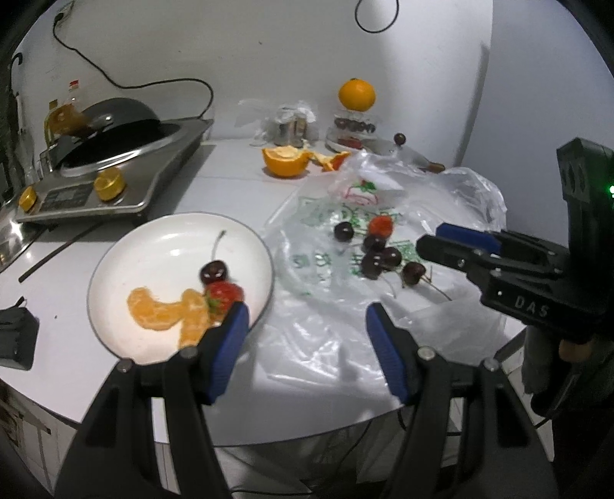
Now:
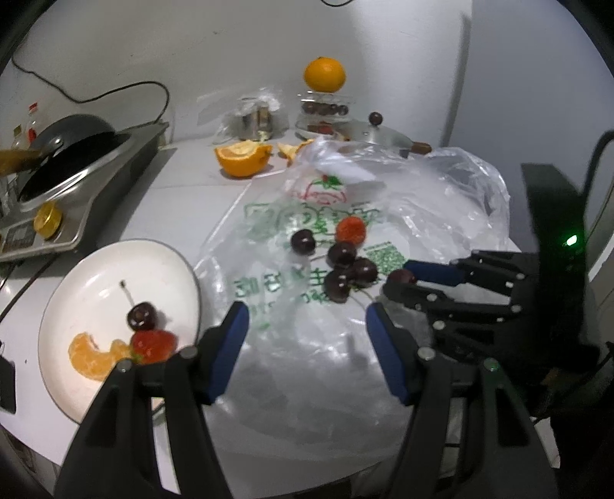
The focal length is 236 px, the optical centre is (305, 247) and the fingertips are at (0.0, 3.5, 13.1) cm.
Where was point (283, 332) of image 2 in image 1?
[330, 296]
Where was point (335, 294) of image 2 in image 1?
[370, 271]
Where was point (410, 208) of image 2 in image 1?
[427, 214]
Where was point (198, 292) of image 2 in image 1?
[269, 257]
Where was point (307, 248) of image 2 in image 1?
[346, 237]
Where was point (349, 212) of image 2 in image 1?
[377, 214]
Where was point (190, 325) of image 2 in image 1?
[258, 283]
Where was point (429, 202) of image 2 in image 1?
[442, 210]
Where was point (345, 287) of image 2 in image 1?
[379, 266]
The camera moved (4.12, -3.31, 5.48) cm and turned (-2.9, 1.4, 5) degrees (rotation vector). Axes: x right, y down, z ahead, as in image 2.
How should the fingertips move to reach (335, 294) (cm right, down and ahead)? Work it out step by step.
In image 1: (370, 271)
Lens distortion: small
With the camera's turn undone = (370, 271) rotated by (2.9, -1.4, -5) degrees = (365, 253)
Shift in y = 253 - 294 = -41 px
Pixels from centre = 253 - 247 = 6 px
Depth = (focal length × move down - pixels from centre × move ahead) / shift = (236 × (-3.31) - 6 × 5.48) / (-41) = (-781.16 - 32.88) / (-41) = -814.04 / (-41) = 19.9 cm
Right of the camera = (x - centre x) × depth / focal length = (335 - 305) × 19.9 / 236 = 2.5 cm
Down from the camera = (y - centre y) × depth / focal length = (294 - 247) × 19.9 / 236 = 4.0 cm
Offset = (right, down, depth) - fingertips = (2.5, 4.0, 19.9) - (0.0, 3.5, 13.1) = (2.5, 0.5, 6.8) cm
Would closing now pinch that exact spot? no
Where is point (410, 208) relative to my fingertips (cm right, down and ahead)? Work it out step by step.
In image 1: (427, 214)
Lens distortion: too large to triangulate
Depth by eye ≈ 26.9 cm
Right of the camera ≈ 13.1 cm
Down from the camera ≈ -4.9 cm
Offset = (right, down, depth) - fingertips = (13.1, -4.9, 26.9) - (0.0, 3.5, 13.1) = (13.1, -8.4, 13.8) cm
Would closing now pinch that exact spot? no
